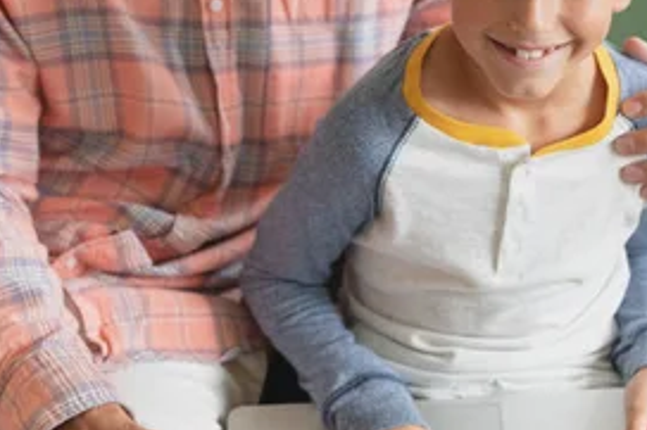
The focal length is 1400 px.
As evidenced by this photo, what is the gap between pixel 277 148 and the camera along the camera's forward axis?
4.36ft

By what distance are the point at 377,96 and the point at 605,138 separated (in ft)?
0.62

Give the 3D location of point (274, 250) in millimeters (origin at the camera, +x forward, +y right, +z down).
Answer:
(1210, -42, 31)

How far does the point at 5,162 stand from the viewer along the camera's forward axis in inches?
50.2

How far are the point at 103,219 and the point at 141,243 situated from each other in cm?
4

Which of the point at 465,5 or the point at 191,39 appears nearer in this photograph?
the point at 465,5

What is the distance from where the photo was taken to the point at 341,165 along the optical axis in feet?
3.72

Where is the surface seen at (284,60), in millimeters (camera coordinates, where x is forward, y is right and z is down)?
(1290, -36, -142)

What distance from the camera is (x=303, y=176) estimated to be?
3.82 feet

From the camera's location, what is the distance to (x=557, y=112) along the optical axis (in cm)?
116

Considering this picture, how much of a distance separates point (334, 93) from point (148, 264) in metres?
0.24

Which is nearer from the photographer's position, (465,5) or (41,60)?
(465,5)

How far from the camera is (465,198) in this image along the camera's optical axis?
3.75ft

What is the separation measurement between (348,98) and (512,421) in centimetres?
30

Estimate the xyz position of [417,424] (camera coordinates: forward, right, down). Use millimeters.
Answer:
(1135, 75, 168)

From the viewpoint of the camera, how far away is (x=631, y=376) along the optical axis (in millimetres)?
1206

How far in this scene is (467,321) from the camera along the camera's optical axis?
120 centimetres

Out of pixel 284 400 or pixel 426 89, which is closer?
pixel 426 89

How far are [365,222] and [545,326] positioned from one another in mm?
183

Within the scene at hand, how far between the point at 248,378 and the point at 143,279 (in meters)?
0.14

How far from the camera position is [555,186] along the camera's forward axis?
1.15 meters
